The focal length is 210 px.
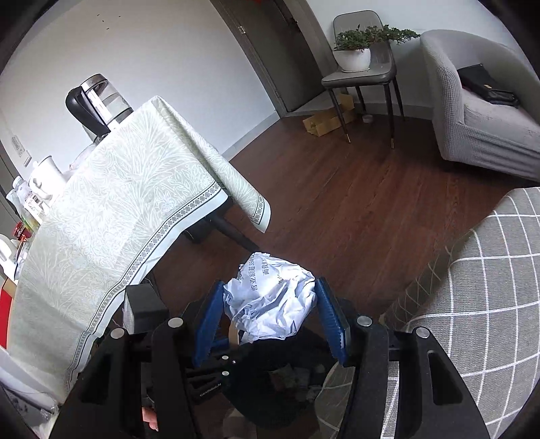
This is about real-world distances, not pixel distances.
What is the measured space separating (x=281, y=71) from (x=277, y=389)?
2489mm

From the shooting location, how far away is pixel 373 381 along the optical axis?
43mm

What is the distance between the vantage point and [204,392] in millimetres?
132

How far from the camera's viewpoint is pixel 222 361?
0.18 m

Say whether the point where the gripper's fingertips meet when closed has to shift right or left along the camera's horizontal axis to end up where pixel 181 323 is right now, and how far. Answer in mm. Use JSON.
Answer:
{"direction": "left", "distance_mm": 37}

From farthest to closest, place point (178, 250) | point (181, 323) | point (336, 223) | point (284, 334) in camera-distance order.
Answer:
point (178, 250) > point (336, 223) > point (284, 334) > point (181, 323)

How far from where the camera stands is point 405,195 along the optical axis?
744 mm

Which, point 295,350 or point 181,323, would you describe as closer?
point 181,323

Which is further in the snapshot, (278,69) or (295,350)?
(278,69)

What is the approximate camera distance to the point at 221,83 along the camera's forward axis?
148.5 cm

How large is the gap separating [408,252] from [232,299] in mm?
706

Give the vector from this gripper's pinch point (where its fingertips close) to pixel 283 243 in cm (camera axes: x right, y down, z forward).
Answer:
(6.0, 3.1, 76.7)

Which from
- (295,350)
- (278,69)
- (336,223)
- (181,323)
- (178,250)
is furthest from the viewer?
(278,69)

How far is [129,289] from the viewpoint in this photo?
0.15 m

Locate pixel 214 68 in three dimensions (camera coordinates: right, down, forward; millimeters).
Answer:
(-484, -1393, 1378)

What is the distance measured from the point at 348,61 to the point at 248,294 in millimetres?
1249

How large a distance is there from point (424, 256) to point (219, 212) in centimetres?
107.3

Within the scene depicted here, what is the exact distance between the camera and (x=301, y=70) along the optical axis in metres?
1.85

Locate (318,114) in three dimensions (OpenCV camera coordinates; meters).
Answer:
(0.377, -0.875, 1.401)

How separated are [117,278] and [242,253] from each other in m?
0.64

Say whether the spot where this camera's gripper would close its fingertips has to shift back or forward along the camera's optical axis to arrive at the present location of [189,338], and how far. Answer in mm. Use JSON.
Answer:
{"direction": "back", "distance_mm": 61}

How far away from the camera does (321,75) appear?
2.03m

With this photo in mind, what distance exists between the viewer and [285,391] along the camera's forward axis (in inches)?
18.65

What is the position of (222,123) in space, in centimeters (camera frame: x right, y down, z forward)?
(-41.8, -92.6, 164.8)

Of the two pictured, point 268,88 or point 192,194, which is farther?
point 268,88

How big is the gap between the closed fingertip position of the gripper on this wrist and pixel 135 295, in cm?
11.6

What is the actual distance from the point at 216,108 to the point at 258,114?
0.47m
